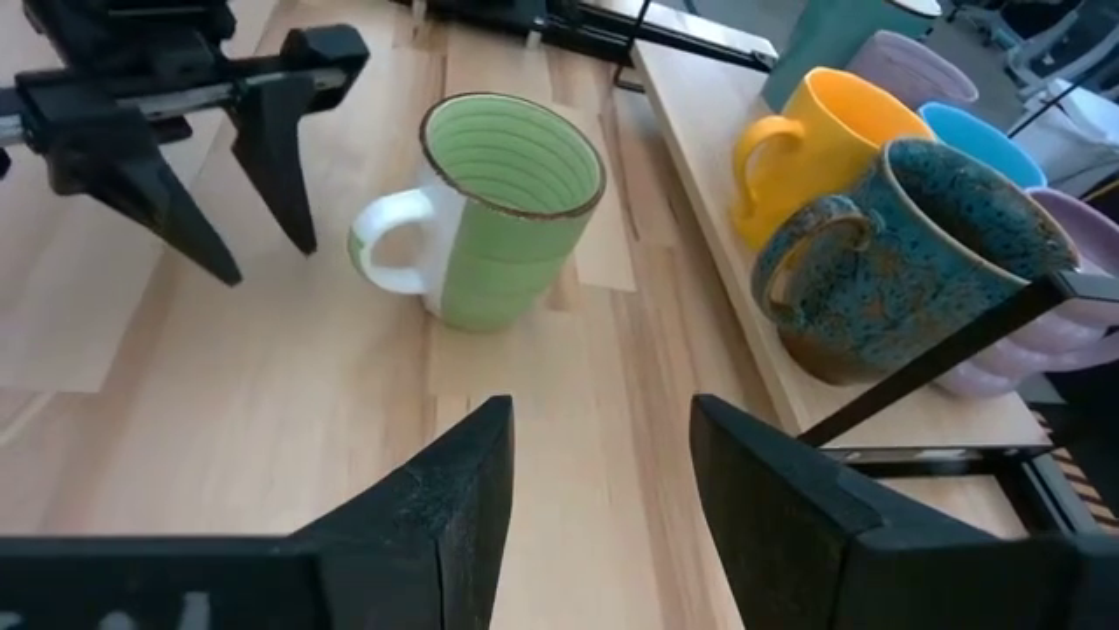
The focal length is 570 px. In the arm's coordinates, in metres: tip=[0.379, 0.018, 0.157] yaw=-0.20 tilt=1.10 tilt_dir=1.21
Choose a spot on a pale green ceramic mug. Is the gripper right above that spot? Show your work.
Pale green ceramic mug: at (530, 156)
Where the gripper would land: (453, 620)
Error right in the picture ≈ -0.001 m
Error up in the picture ≈ 0.199 m
Picture right, in the arm's axes = (cos(yaw), sin(yaw)) = (cos(-0.20), sin(-0.20)) = (0.980, -0.199)
Picture up, in the arm's axes = (-sin(yaw), cos(yaw)) = (0.199, 0.980)
Move = error right · picture right + error up · picture up = -0.001 · (0.980, -0.199) + 0.199 · (0.199, 0.980) = (0.039, 0.195) m
New position = tip + move = (0.379, 0.018) + (0.039, 0.195) = (0.418, 0.213) m
Distance to move = √(0.039² + 0.195²) = 0.199 m
Lined up (within 0.02 m)? 0.199 ≥ 0.02, so no
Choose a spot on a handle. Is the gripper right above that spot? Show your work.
Handle: at (403, 209)
Where the gripper would land: (453, 620)
Error right in the picture ≈ -0.055 m
Error up in the picture ≈ 0.138 m
Picture right, in the arm's axes = (cos(yaw), sin(yaw)) = (cos(-0.20), sin(-0.20)) = (0.980, -0.199)
Picture up, in the arm's axes = (-sin(yaw), cos(yaw)) = (0.199, 0.980)
Move = error right · picture right + error up · picture up = -0.055 · (0.980, -0.199) + 0.138 · (0.199, 0.980) = (-0.026, 0.146) m
New position = tip + move = (0.379, 0.018) + (-0.026, 0.146) = (0.353, 0.164) m
Distance to move = √((-0.026)² + 0.146²) = 0.148 m
Lined up (within 0.02 m)? 0.148 ≥ 0.02, so no
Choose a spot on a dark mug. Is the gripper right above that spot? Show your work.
Dark mug: at (899, 254)
Where the gripper would land: (453, 620)
Error right in the picture ≈ 0.154 m
Error up in the picture ≈ 0.125 m
Picture right, in the arm's axes = (cos(yaw), sin(yaw)) = (cos(-0.20), sin(-0.20)) = (0.980, -0.199)
Picture up, in the arm's axes = (-sin(yaw), cos(yaw)) = (0.199, 0.980)
Move = error right · picture right + error up · picture up = 0.154 · (0.980, -0.199) + 0.125 · (0.199, 0.980) = (0.176, 0.092) m
New position = tip + move = (0.379, 0.018) + (0.176, 0.092) = (0.555, 0.110) m
Distance to move = √(0.176² + 0.092²) = 0.199 m
Lined up (within 0.02 m)? 0.199 ≥ 0.02, so no
